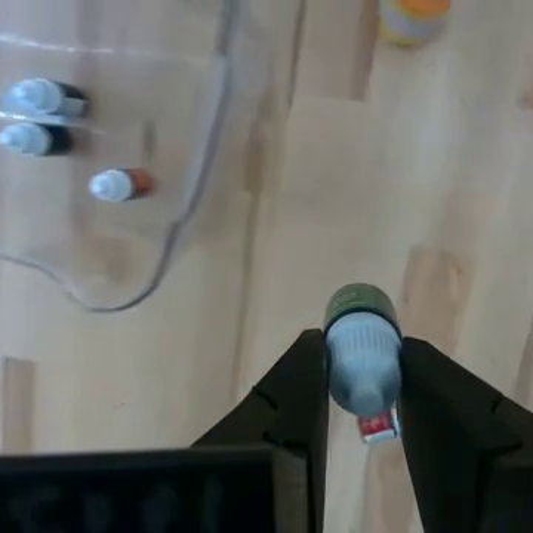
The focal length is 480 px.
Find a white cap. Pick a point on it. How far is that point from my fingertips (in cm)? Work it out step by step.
Where the fingertips would meet: at (368, 355), depth ≈ 11.0 cm
White cap: at (110, 184), depth ≈ 26.3 cm
Ahead = object depth - fingertip depth = 26.3 - 11.0 = 15.3 cm
Right of the fingertips ≈ -12.8 cm
Down from the fingertips ≈ -6.7 cm
Total distance = sqrt(ahead^2 + right^2 + down^2) = sqrt(15.3^2 + (-12.8)^2 + (-6.7)^2) = 21.0 cm
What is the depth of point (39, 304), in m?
0.321
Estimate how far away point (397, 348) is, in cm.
9.7
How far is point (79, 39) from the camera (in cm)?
28.2
